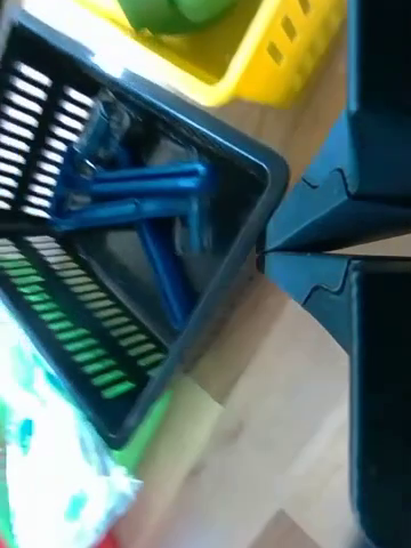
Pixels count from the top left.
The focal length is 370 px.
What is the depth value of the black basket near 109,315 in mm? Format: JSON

{"estimate_mm": 182}

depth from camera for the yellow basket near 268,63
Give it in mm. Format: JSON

{"estimate_mm": 109}

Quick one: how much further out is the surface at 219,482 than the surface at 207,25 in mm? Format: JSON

{"estimate_mm": 30}

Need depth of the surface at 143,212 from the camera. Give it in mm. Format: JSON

{"estimate_mm": 171}

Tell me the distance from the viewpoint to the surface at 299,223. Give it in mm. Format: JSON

{"estimate_mm": 76}

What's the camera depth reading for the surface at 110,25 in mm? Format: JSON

{"estimate_mm": 124}

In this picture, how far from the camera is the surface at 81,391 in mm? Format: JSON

{"estimate_mm": 141}

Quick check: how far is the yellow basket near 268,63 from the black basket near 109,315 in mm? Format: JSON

{"estimate_mm": 128}

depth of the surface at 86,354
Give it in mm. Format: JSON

{"estimate_mm": 158}

